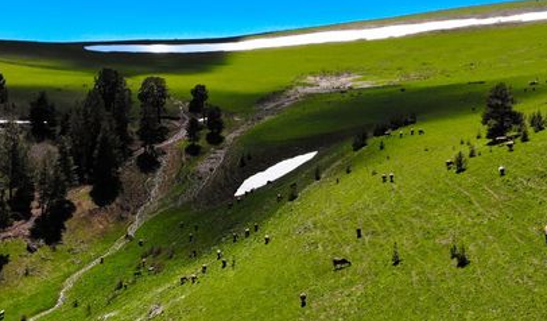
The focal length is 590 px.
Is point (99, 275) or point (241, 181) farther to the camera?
point (241, 181)

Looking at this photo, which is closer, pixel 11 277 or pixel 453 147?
pixel 453 147

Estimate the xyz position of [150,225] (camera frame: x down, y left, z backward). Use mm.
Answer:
(8363, 15800, -74958)

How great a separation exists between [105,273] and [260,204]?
63.8ft

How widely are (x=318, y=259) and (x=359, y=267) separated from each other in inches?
154

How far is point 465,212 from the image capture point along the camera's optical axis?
35.4 metres

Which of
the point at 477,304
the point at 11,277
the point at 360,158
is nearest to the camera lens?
the point at 477,304

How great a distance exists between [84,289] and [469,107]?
52790mm

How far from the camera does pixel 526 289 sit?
86.2ft

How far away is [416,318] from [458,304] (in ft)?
6.30

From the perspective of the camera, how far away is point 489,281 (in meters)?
27.7

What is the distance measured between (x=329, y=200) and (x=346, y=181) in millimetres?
4321

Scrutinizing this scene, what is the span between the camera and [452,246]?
31670 mm

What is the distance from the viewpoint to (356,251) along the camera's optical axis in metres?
36.3

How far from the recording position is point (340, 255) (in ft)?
120

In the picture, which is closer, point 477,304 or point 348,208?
point 477,304

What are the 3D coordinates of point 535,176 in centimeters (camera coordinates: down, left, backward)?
(88, -1551, -3626)

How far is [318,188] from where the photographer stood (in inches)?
2164

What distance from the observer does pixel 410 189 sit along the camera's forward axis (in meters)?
42.8

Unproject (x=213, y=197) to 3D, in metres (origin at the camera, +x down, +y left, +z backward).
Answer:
(4.73, 7.71, -75.32)

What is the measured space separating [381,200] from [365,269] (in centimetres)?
1034

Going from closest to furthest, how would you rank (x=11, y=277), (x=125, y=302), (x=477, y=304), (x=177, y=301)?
(x=477, y=304), (x=177, y=301), (x=125, y=302), (x=11, y=277)

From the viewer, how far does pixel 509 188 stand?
1424 inches
